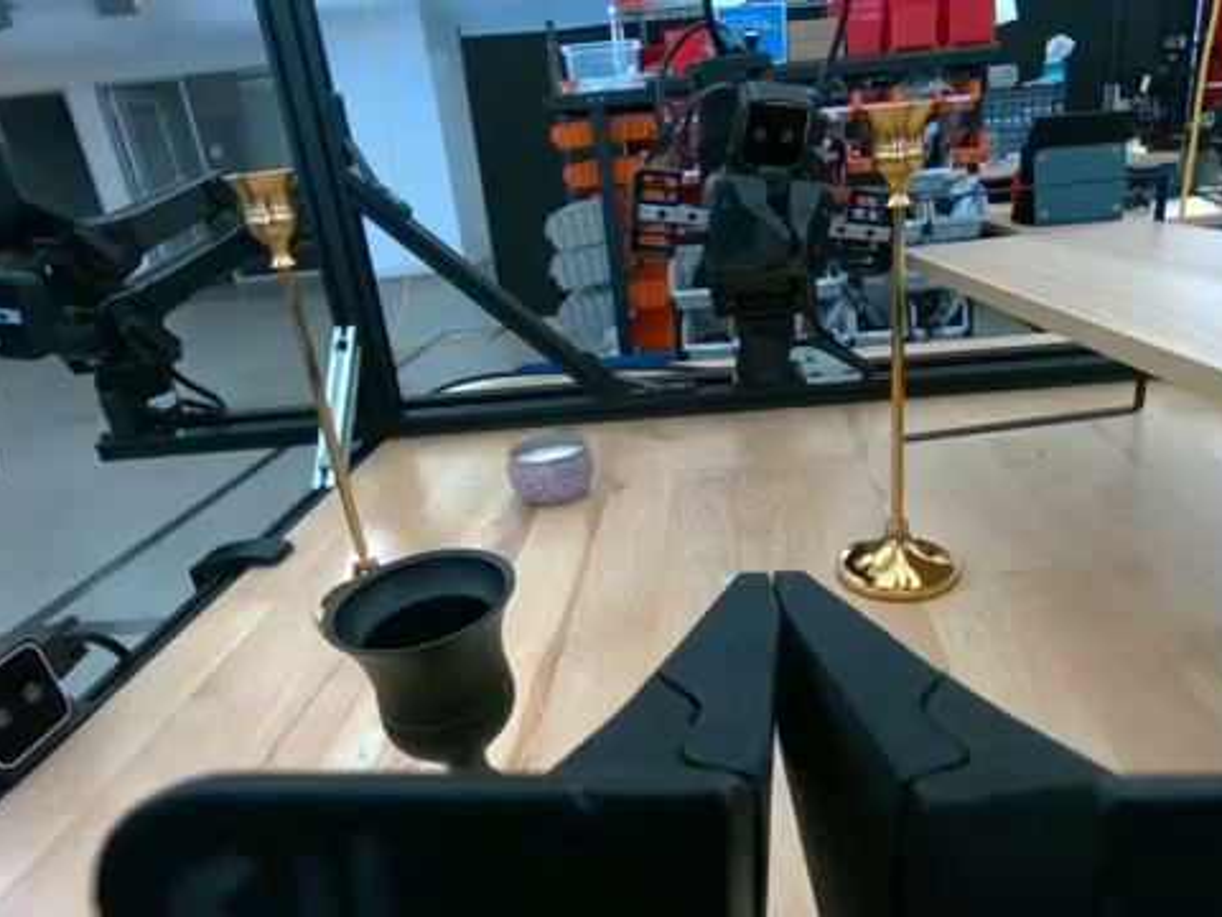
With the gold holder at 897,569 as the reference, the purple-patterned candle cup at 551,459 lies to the left in the picture.
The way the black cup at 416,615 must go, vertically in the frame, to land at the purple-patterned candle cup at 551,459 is up.
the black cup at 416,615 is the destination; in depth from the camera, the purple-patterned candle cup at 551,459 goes closer
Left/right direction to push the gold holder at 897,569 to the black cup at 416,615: left.
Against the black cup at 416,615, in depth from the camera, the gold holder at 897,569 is farther.
